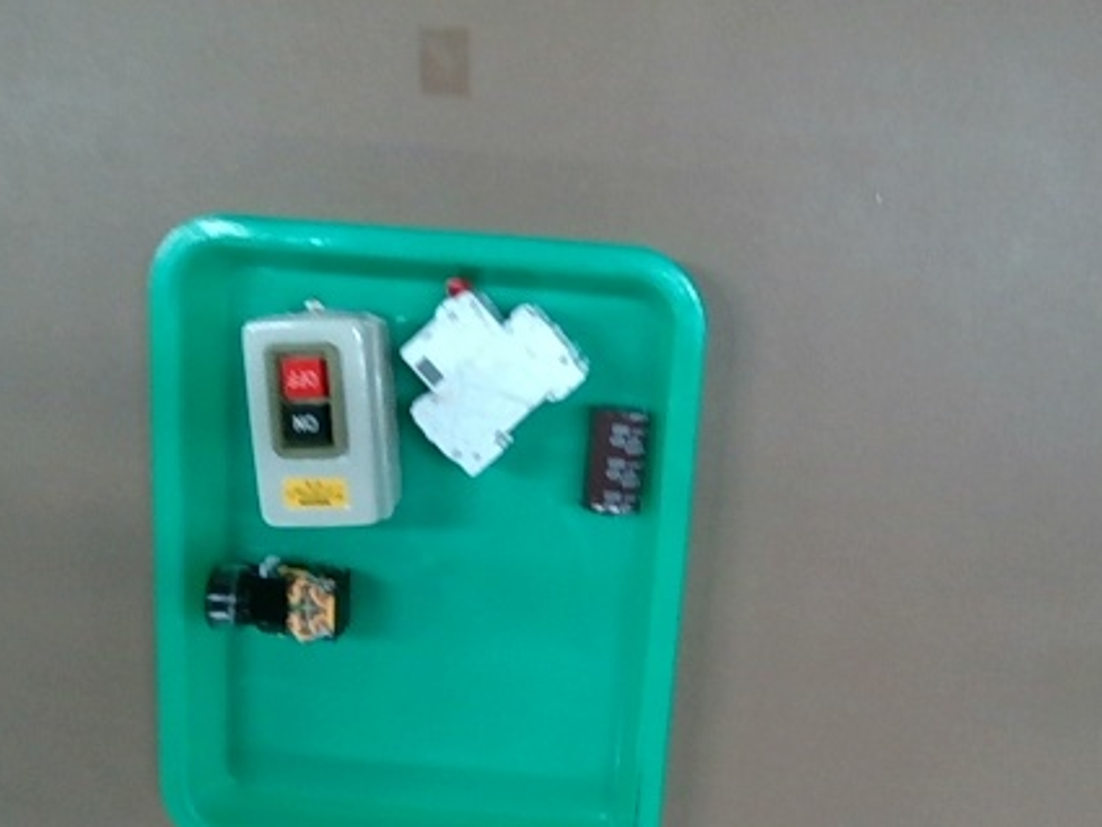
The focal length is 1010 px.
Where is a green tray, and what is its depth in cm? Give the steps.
Pixel: (429, 758)
Opposite edges: (153, 526), (685, 574)
Size in pixels = sqrt((685 - 153)^2 + (574 - 526)^2) = 534 px
True size ≈ 26.5 cm
Distance from the camera = focal length * true size / size in pixels = 1010 * 26.5 / 534 = 50.1 cm
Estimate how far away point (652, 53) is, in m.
0.47
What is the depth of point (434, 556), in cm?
52.6
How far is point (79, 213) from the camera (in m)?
0.49
